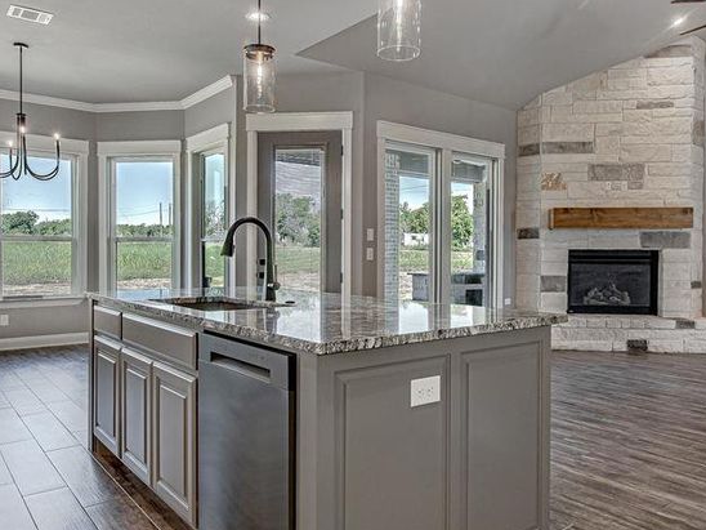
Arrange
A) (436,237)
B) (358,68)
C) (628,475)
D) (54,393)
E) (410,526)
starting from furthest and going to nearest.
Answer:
(436,237), (358,68), (54,393), (628,475), (410,526)

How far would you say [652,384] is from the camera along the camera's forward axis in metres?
5.01

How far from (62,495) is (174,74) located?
417 cm

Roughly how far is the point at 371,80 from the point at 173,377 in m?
3.98

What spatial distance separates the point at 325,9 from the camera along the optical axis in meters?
4.18

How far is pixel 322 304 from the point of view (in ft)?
8.26

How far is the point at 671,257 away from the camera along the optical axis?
666cm

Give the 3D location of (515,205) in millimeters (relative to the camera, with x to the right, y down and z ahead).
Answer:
(1998, -730, 7123)

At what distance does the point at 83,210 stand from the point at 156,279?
45.3 inches

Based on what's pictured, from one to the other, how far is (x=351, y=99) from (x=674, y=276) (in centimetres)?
423

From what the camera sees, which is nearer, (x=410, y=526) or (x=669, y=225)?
(x=410, y=526)

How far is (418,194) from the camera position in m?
6.14

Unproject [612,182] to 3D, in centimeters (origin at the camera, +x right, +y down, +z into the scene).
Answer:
(303, -97, 679)

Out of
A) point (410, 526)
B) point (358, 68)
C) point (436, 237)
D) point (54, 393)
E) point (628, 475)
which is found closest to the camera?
point (410, 526)

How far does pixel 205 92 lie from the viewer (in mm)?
6096

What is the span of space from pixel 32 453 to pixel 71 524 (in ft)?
3.28

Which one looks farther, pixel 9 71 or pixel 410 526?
pixel 9 71

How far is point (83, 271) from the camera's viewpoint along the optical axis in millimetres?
6756

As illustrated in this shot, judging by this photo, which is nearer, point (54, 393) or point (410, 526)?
point (410, 526)

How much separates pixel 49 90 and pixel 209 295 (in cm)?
452

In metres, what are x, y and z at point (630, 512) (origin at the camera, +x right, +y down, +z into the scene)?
(1.23, 1.10, 2.60)

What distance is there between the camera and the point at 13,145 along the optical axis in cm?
619

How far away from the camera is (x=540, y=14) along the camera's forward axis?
5.21 m
